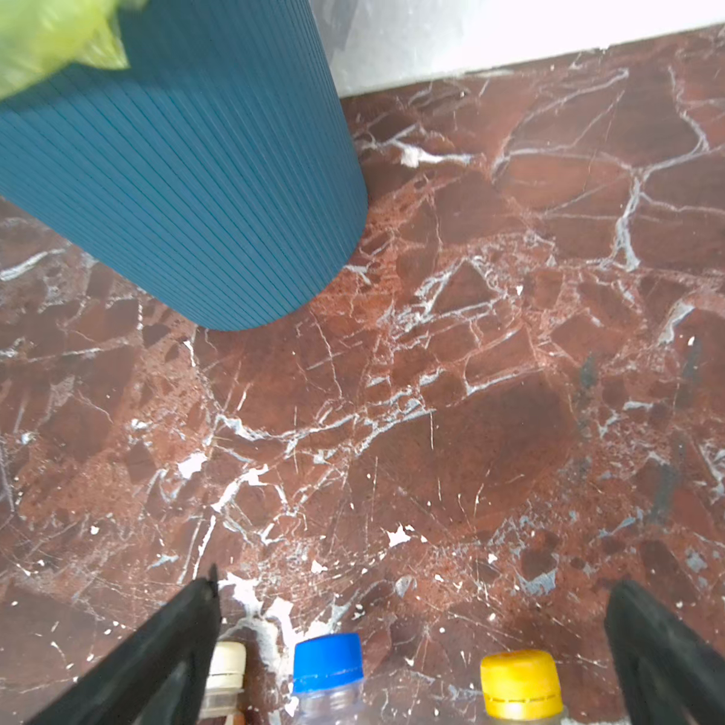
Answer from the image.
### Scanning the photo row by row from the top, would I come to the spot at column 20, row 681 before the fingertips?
No.

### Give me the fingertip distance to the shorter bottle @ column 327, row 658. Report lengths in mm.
It's 109 mm.

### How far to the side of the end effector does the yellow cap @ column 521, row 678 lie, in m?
Maybe 0.044 m right.

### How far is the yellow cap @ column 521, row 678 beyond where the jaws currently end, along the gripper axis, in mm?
26 mm ahead.

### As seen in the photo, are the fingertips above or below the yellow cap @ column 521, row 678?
In the photo, the fingertips are above the yellow cap @ column 521, row 678.

